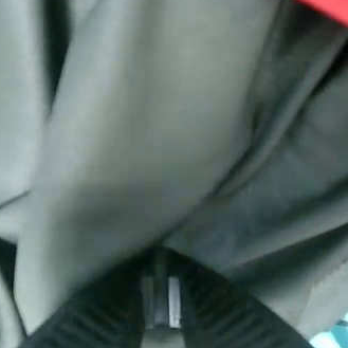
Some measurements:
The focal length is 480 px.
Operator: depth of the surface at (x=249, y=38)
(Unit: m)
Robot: 0.112 m.
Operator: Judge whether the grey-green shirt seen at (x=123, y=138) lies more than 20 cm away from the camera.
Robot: Nope.
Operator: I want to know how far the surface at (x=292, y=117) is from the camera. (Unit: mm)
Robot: 137 mm.
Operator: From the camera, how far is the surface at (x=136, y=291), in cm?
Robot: 14.6 cm.
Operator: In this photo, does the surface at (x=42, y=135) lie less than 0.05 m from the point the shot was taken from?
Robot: Nope.
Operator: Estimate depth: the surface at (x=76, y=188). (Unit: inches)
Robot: 4.9 in.
